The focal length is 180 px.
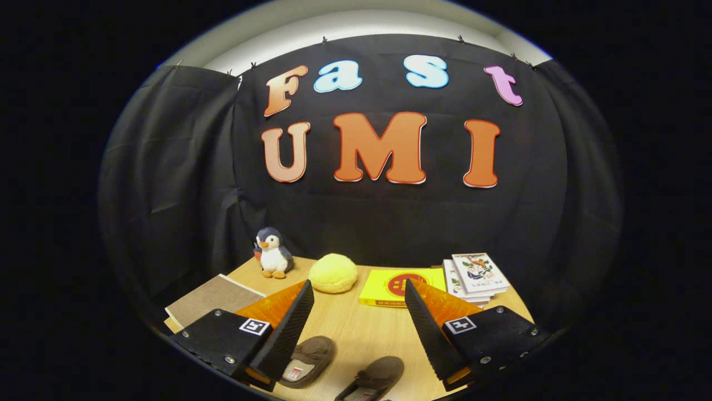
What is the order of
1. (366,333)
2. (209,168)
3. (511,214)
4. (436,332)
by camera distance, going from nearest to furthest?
(436,332) < (366,333) < (511,214) < (209,168)

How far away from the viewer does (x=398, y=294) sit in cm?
45.6

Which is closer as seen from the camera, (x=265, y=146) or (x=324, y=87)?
(x=324, y=87)

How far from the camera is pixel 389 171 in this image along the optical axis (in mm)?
672

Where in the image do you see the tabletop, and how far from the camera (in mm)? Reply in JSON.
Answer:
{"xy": [356, 334], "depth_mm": 357}

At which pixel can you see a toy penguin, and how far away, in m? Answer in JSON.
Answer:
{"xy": [273, 253], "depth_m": 0.610}

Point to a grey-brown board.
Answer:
(214, 301)

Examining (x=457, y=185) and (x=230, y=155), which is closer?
(x=457, y=185)

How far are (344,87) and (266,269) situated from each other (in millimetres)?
918

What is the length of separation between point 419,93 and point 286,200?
0.82 m

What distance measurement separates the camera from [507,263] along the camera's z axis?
0.62m

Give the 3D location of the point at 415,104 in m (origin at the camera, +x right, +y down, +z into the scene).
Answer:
(0.209, -0.455, 0.573)

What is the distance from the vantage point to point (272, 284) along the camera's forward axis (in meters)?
0.56

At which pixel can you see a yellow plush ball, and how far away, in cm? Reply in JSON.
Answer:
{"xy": [332, 273], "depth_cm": 52.3}

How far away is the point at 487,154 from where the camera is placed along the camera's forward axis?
555 millimetres

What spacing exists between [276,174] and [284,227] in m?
0.33

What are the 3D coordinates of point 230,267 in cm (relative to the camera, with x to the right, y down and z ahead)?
(-80.9, 42.4, 85.7)

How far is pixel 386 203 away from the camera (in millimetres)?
707

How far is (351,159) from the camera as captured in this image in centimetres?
70.0

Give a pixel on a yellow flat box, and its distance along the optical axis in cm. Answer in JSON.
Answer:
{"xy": [397, 287], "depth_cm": 49.1}

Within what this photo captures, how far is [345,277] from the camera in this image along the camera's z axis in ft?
1.73

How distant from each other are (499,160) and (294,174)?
2.940ft
